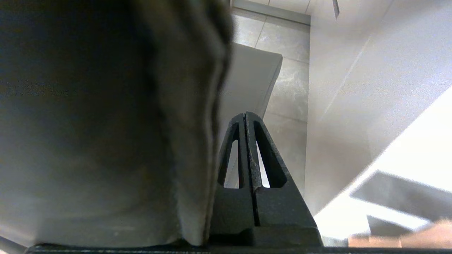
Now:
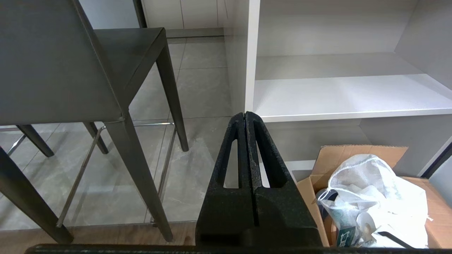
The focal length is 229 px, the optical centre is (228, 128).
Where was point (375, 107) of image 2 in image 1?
out of view
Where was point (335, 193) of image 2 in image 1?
out of view
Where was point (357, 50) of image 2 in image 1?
out of view
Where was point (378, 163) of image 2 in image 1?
out of view
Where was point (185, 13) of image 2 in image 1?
out of view
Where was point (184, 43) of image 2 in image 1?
[263, 21]
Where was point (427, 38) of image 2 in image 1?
out of view
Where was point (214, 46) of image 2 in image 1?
[295, 33]
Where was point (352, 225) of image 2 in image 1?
out of view
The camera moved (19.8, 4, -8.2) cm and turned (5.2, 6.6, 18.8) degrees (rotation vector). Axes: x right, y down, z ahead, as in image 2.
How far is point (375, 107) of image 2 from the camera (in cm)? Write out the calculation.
Same point in image 1: out of view, so can't triangulate
Depth by eye ≈ 56.4 cm
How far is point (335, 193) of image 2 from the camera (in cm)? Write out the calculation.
Same point in image 1: out of view, so can't triangulate
Depth by eye ≈ 62.1 cm
